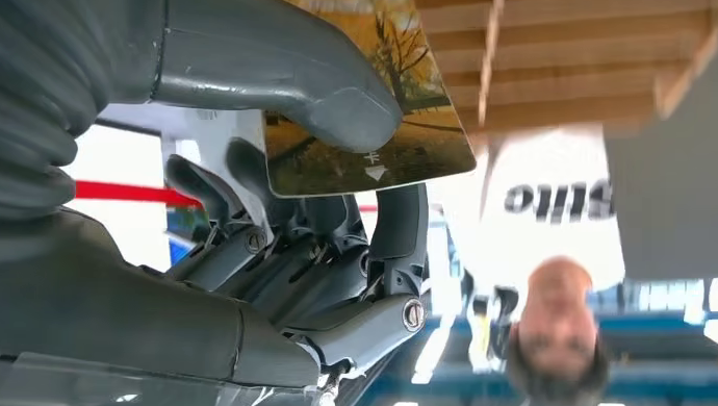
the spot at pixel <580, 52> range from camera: 21.1 cm
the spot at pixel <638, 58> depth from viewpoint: 21.4 cm
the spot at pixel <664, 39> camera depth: 20.1 cm
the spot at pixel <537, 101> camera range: 24.3 cm
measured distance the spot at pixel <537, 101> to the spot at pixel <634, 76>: 4.8 cm
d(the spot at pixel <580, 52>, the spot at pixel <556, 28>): 1.9 cm
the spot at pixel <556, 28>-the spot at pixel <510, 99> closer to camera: the spot at pixel <556, 28>
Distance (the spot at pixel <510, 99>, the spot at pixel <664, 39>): 7.4 cm
